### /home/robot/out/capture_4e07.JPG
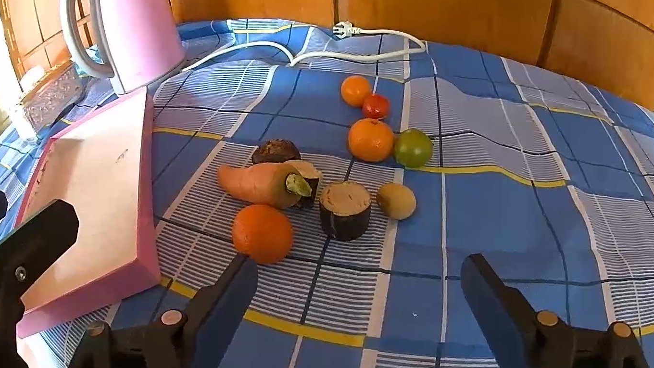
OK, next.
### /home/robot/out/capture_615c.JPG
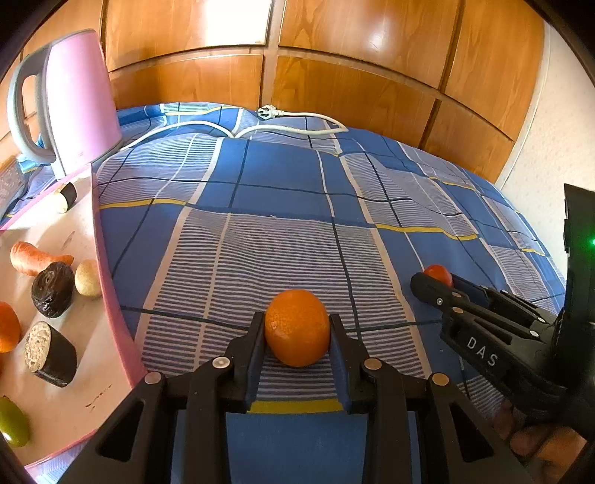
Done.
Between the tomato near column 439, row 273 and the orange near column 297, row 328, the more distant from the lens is the tomato.
